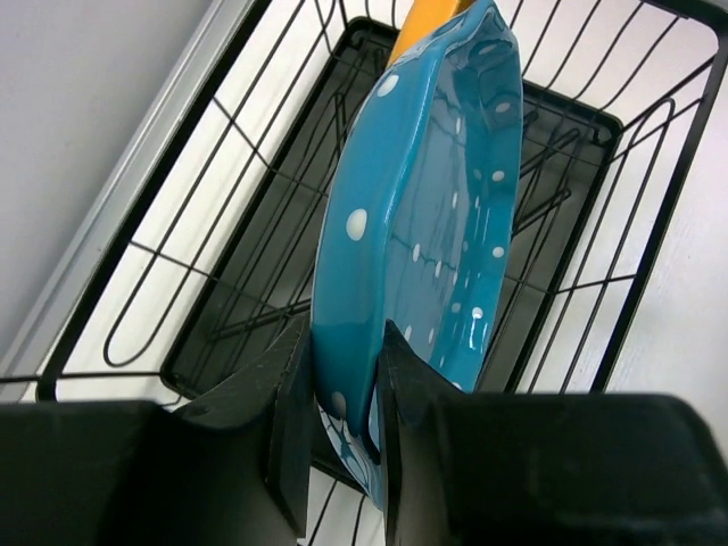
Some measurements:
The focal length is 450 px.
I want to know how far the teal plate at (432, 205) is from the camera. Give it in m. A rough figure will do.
Around 0.20 meters.
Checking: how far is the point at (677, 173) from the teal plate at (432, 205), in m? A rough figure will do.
Looks like 0.19 meters.
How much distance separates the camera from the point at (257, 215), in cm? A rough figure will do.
I'd estimate 45 centimeters.
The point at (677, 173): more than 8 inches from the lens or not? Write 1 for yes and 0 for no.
1
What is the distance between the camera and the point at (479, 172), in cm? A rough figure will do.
Depth: 25 centimeters.
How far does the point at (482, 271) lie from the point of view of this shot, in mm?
Approximately 275 millimeters.
